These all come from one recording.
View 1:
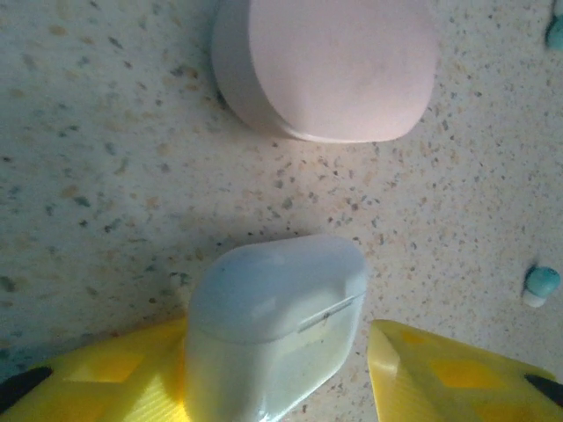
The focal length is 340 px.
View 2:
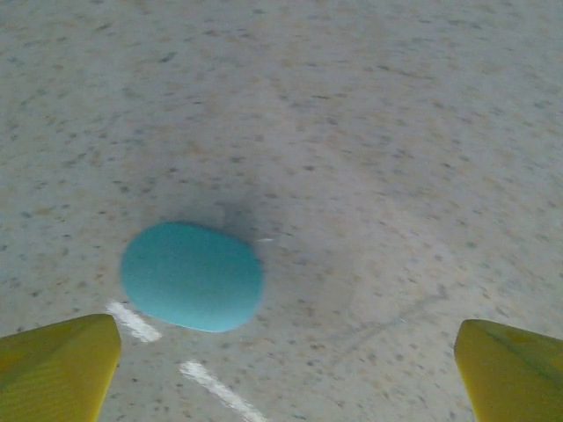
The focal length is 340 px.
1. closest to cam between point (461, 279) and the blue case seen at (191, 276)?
the blue case seen at (191, 276)
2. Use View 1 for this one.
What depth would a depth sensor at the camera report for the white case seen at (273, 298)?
2.7 inches
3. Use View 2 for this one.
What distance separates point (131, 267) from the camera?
5.4 inches
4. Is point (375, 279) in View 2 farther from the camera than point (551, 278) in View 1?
nope
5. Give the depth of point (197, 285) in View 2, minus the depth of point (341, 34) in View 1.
2.6 inches
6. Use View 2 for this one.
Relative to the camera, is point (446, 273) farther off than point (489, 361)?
yep
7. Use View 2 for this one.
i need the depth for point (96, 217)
6.3 inches
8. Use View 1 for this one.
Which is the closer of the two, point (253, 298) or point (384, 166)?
point (253, 298)
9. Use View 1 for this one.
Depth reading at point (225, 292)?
2.6 inches
